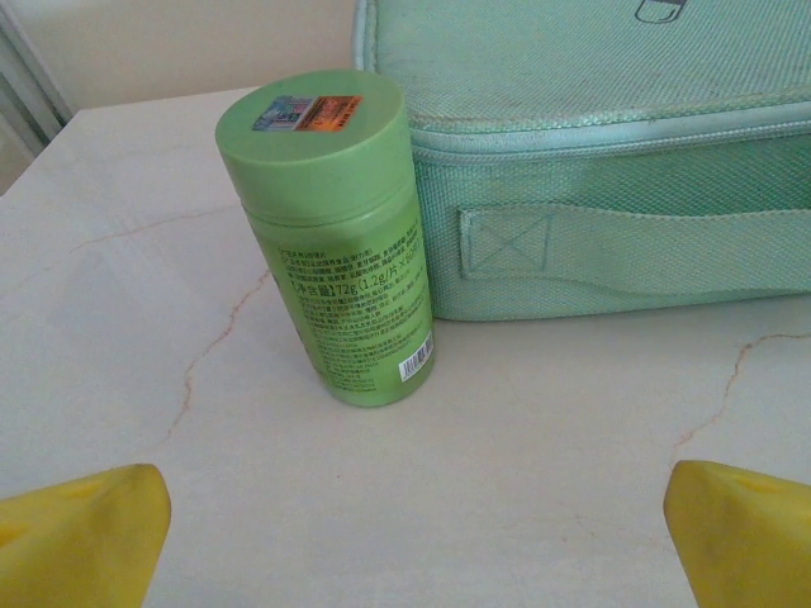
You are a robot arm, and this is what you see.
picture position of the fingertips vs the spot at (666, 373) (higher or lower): lower
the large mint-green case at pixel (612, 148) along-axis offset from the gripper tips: 3.1in
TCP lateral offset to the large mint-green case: 2.3in to the right
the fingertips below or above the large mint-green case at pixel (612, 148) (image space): below
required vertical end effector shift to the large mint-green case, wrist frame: 2.0in up
